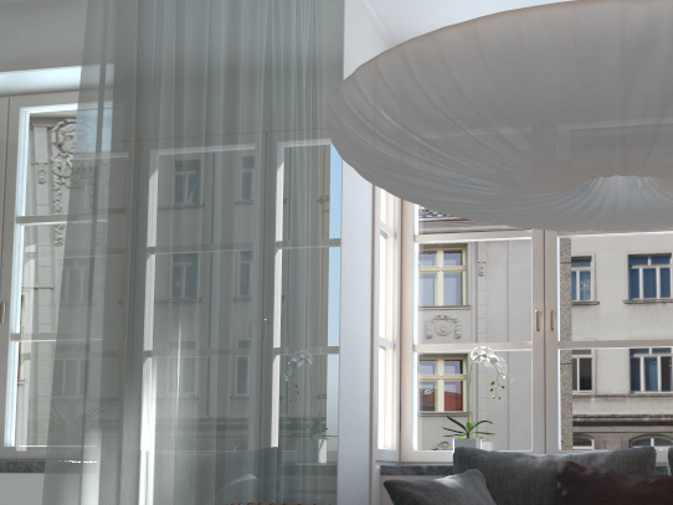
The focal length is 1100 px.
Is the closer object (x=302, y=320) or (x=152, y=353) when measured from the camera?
(x=152, y=353)

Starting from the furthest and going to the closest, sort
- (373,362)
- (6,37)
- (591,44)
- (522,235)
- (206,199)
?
(522,235) → (373,362) → (206,199) → (6,37) → (591,44)

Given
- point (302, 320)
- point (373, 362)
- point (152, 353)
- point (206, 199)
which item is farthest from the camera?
point (373, 362)

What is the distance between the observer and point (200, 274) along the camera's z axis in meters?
3.10

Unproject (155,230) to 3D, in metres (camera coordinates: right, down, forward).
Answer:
(-0.46, -0.05, 2.86)

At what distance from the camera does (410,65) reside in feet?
7.50

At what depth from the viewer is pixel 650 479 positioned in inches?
159

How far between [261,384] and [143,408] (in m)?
0.79

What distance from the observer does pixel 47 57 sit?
7.99ft

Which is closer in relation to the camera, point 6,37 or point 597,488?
point 6,37

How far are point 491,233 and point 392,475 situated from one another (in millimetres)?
1251

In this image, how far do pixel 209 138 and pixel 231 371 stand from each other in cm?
68

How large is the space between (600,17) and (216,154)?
4.82 ft

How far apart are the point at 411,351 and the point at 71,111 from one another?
293 cm

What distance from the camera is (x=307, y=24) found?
13.5 feet

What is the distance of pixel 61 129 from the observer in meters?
2.46

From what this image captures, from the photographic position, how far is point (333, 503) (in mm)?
4129

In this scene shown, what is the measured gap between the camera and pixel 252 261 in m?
3.48

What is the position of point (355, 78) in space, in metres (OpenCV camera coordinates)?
(0.04, -0.37, 2.44)

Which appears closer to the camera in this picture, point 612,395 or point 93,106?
point 93,106

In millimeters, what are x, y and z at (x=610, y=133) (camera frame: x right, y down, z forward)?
(569, -248, 2276)

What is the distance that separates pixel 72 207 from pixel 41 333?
306 mm

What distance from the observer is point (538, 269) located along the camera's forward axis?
5.08 metres
